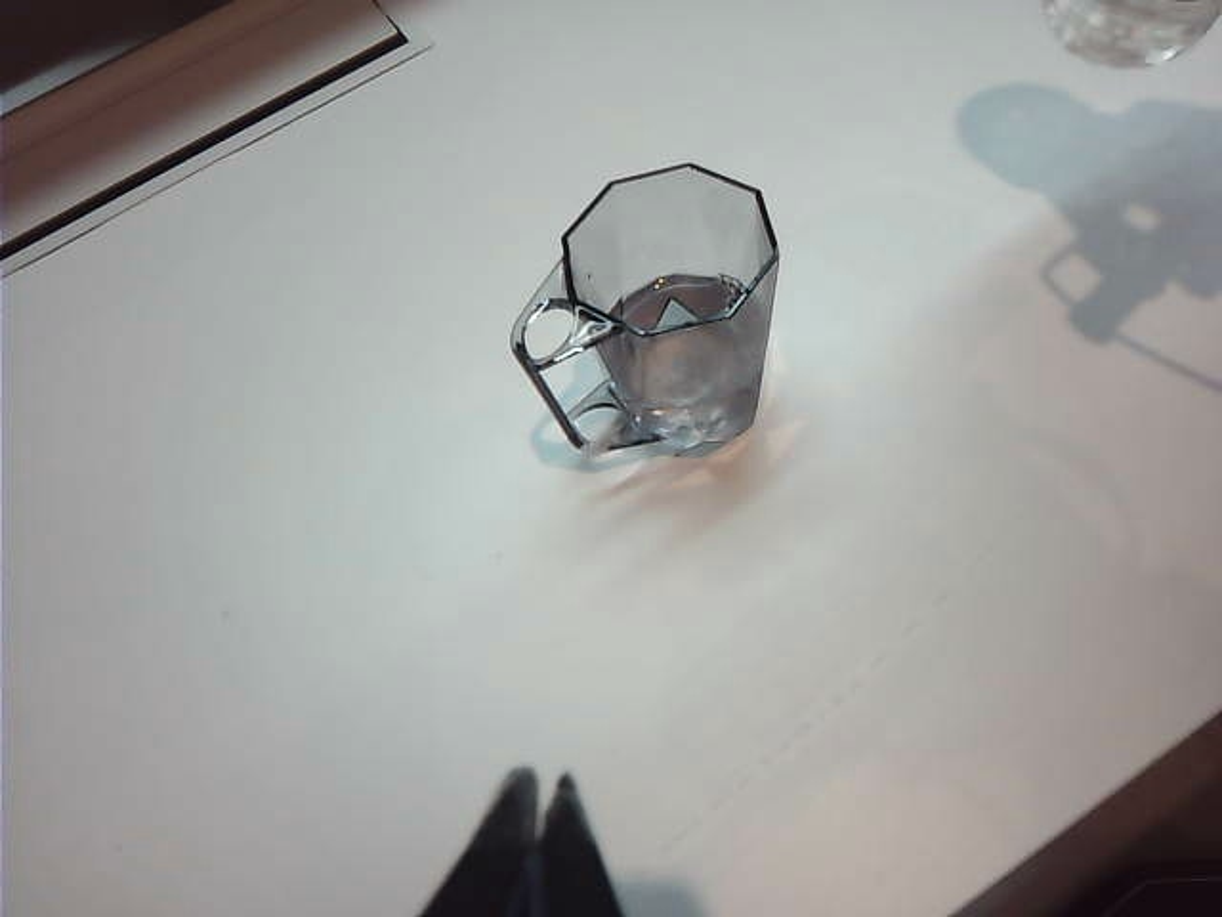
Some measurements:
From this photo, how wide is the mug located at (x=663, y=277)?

I'd say 8.8 centimetres.

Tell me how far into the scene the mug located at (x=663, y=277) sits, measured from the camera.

It's about 37.9 centimetres away.

